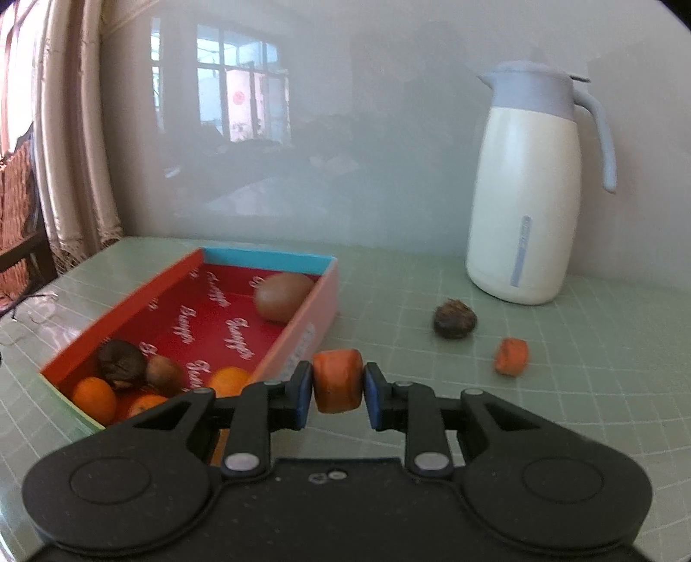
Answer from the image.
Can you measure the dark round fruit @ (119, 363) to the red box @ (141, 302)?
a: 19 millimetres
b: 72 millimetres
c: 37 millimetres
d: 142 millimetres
b

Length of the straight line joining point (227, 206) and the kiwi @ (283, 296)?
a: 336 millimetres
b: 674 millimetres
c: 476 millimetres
a

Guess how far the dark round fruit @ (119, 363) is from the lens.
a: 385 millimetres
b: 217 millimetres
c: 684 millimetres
b

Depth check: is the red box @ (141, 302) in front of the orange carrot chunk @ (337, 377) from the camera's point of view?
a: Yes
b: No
b

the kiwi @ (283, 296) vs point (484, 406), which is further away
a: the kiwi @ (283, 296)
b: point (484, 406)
a

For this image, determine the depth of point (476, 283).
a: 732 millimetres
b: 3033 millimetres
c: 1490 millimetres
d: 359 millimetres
d

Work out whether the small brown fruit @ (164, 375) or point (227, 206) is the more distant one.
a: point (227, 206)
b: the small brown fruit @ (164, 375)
a

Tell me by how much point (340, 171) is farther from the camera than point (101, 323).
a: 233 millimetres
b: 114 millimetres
a

